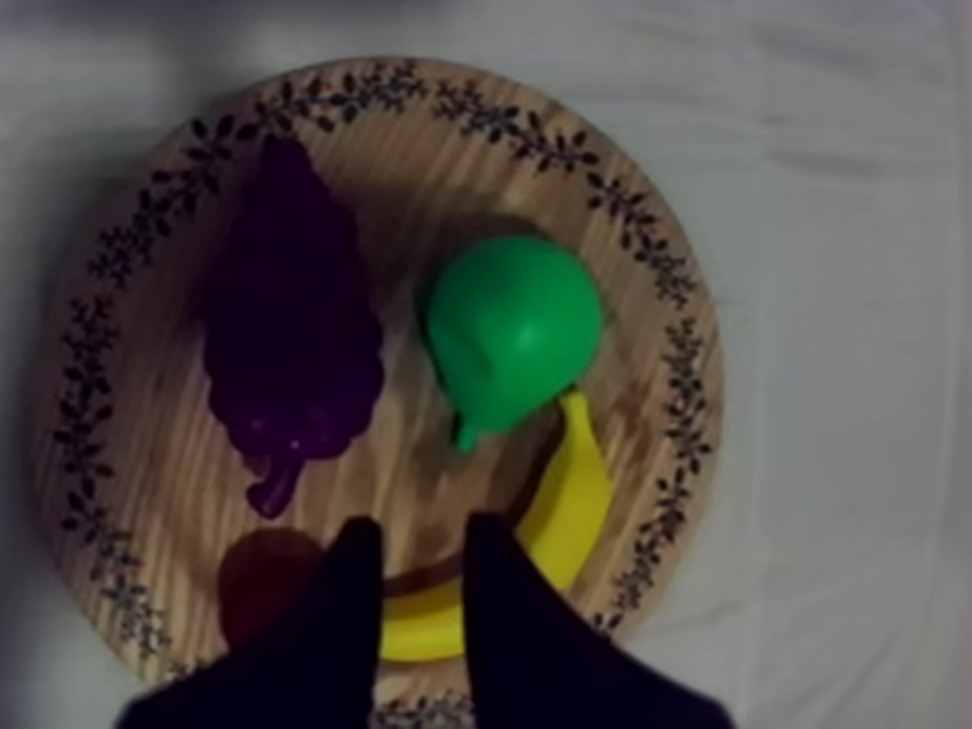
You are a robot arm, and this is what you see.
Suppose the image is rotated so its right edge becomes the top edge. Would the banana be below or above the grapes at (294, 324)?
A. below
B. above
B.
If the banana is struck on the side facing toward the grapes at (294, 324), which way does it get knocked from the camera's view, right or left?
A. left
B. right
B.
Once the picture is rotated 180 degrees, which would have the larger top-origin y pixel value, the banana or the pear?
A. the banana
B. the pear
B.
